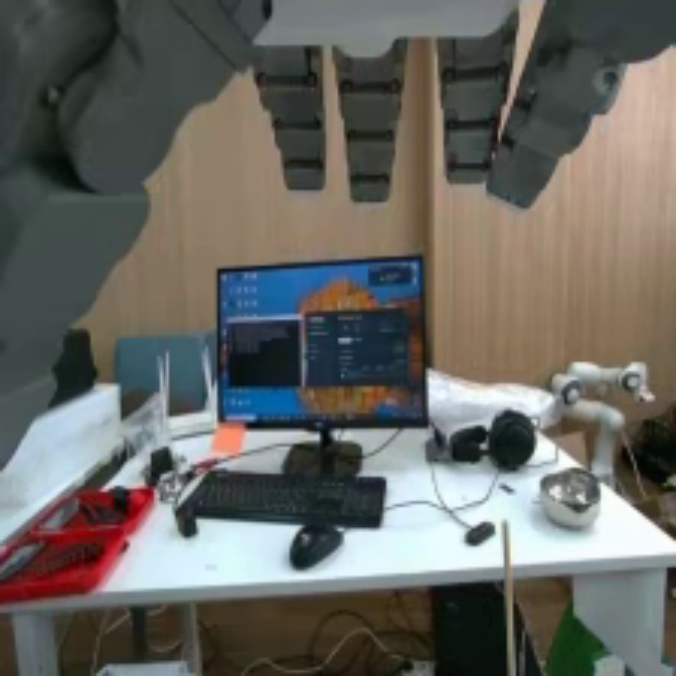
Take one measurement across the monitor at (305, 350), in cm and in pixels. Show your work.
Actual size ≈ 53.5 cm
Edges: (217, 353), (422, 348)
Size in the image = √((422 − 217)² + (353 − 348)²) = 205 px
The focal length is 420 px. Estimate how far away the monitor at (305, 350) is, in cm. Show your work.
Depth = focal length × actual size ÷ size in the image = 420 × 53.5 ÷ 205 = 109.6 cm
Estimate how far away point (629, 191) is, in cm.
262.9
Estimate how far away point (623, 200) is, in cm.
263.1
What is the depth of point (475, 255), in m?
2.509
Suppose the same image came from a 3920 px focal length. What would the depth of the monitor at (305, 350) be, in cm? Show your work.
Depth = focal length × actual size ÷ size in the image = 3920 × 53.5 ÷ 205 = 1023.0 cm
